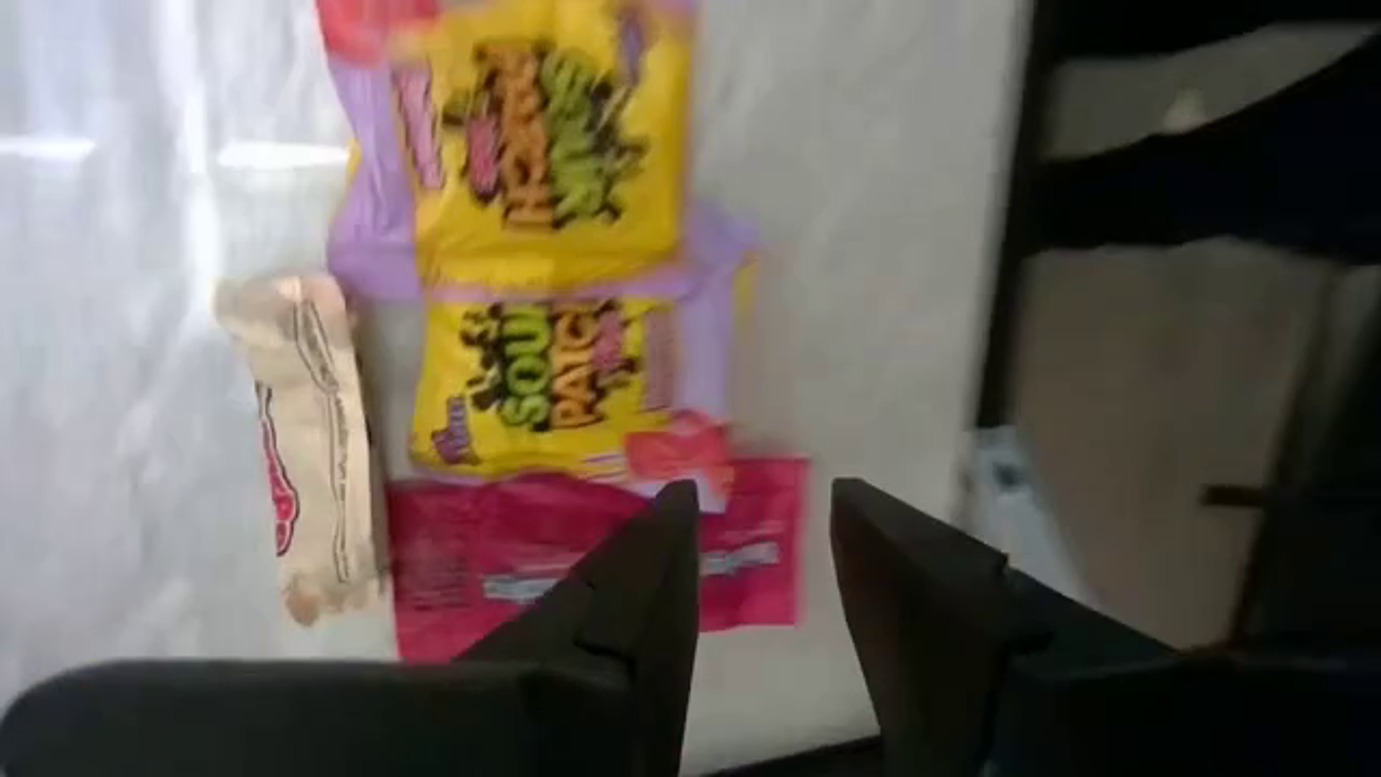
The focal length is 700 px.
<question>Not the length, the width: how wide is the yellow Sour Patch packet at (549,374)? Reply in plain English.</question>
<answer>I'd say 3.9 centimetres.</answer>
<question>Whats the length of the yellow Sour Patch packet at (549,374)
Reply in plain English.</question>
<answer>Estimated 5.8 centimetres.</answer>
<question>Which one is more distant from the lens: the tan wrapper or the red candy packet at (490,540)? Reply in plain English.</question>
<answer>Looks like the red candy packet.</answer>
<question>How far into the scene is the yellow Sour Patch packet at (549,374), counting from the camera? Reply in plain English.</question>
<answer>Approximately 16.2 centimetres.</answer>
